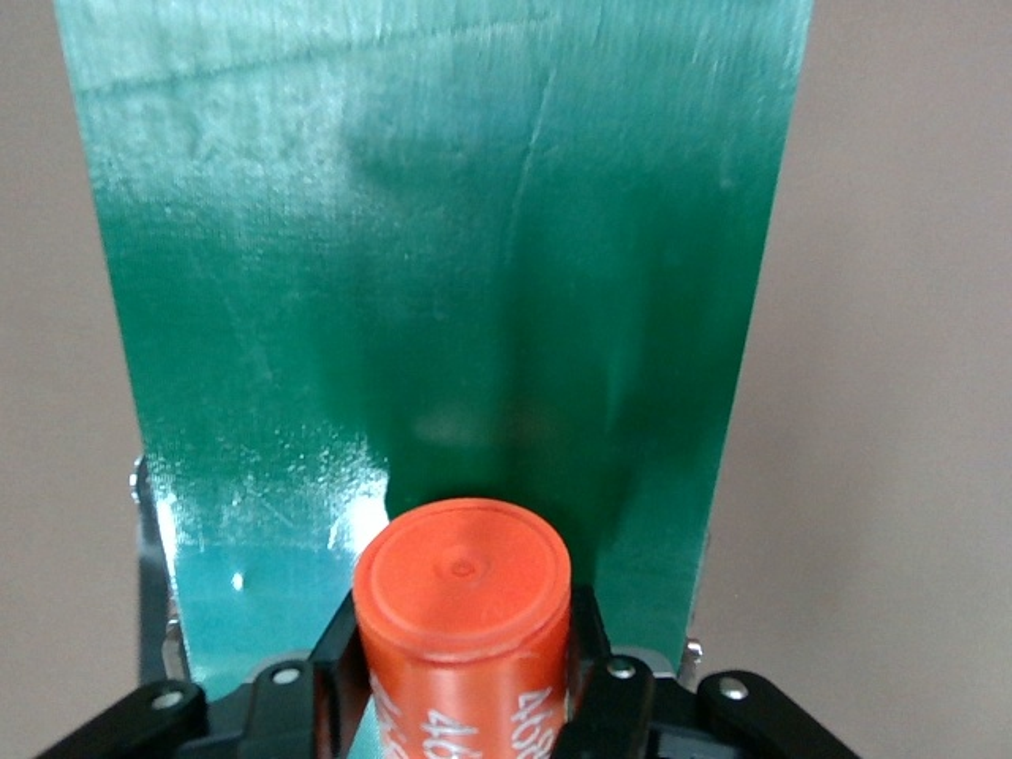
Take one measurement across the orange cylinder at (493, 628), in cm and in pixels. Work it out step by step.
True span ≈ 4.1 cm
Edges: (359, 628), (570, 628)
Span in pixels = 570 − 359 = 211 px
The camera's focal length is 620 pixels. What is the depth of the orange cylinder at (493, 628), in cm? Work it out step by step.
Distance = focal length × true span / span in pixels = 620 × 4.1 / 211 = 12.0 cm
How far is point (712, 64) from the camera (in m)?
0.122
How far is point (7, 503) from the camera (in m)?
0.248
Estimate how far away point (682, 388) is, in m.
0.148
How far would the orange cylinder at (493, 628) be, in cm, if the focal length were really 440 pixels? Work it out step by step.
Distance = focal length × true span / span in pixels = 440 × 4.1 / 211 = 8.5 cm
